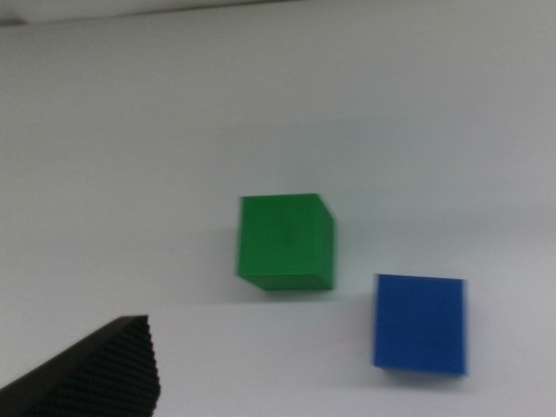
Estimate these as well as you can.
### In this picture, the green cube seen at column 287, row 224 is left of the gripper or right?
left

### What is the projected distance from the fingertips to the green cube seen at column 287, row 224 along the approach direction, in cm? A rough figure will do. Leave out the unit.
20

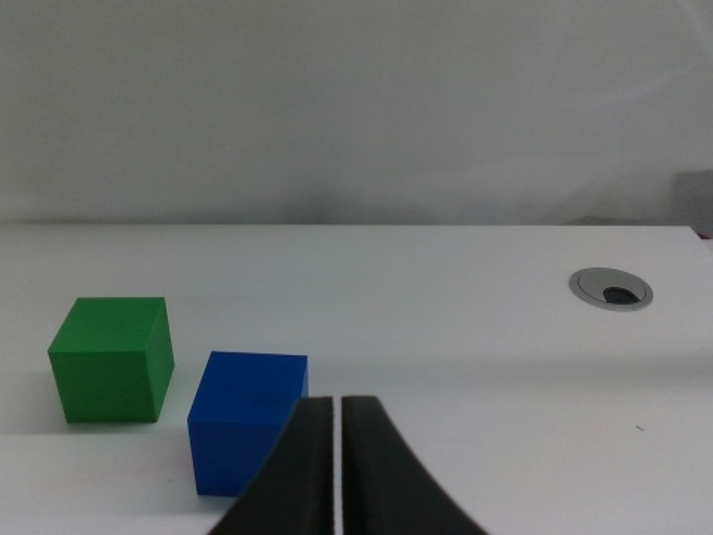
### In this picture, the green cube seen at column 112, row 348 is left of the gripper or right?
left

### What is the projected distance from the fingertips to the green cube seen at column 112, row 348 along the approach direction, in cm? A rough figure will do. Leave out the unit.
21

